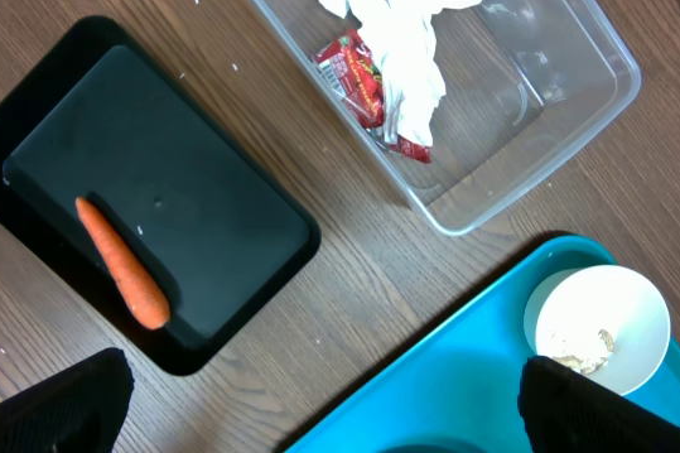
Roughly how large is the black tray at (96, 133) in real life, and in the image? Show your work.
Real span ≈ 28.6 cm
Edges: (18, 86), (255, 311)
Apparent span = √((255 - 18)² + (311 - 86)²) = 327 px
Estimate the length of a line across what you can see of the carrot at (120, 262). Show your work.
Real span ≈ 13.9 cm
Edges: (77, 197), (162, 325)
Apparent span = √((162 - 77)² + (325 - 197)²) = 154 px
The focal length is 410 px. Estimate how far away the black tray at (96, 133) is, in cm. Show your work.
Distance from the camera = focal length · real span / apparent span = 410 · 28.6 / 327 = 35.9 cm
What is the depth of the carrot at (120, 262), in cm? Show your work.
Distance from the camera = focal length · real span / apparent span = 410 · 13.9 / 154 = 37.0 cm
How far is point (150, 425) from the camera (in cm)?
39.9
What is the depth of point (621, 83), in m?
0.294
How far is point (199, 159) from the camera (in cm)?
37.6
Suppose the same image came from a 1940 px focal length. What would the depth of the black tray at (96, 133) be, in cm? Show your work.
Distance from the camera = focal length · real span / apparent span = 1940 · 28.6 / 327 = 169.7 cm
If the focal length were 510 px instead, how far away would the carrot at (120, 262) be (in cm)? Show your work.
Distance from the camera = focal length · real span / apparent span = 510 · 13.9 / 154 = 46.0 cm
